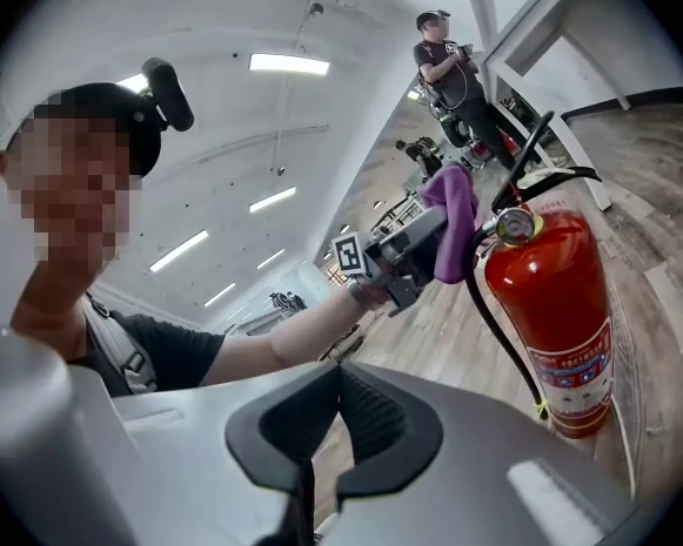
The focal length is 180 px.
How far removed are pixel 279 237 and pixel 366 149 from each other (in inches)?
168.72

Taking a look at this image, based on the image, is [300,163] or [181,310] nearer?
[300,163]

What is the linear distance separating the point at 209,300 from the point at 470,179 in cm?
710.8

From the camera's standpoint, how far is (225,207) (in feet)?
11.650

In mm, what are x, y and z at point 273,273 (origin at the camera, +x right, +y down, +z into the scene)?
(-2532, -5, 6384)

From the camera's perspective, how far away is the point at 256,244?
6.045 meters

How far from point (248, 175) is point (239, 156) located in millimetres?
606

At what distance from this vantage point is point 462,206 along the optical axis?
0.554 ft

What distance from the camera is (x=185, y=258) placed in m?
3.706

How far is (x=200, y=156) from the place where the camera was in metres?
2.034

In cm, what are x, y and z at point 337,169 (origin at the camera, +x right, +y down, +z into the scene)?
(-8.6, -257.8, 409.8)

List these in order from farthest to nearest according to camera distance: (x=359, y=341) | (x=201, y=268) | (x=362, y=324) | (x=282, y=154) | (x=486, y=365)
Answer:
1. (x=201, y=268)
2. (x=282, y=154)
3. (x=362, y=324)
4. (x=359, y=341)
5. (x=486, y=365)

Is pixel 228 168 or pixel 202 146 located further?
pixel 228 168

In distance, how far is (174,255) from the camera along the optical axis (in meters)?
2.395

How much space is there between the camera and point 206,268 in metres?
4.760

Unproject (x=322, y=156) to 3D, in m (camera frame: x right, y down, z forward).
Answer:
(-0.479, -2.995, 4.123)

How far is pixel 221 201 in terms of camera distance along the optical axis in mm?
3325

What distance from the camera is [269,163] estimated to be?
3470 millimetres

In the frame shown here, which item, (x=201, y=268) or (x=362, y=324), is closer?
(x=362, y=324)

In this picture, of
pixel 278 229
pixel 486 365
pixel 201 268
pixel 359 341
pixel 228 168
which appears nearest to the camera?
pixel 486 365

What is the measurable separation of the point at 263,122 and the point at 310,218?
3.518 meters

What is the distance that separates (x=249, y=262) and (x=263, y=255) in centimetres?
57.0

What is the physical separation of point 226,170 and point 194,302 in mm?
4789
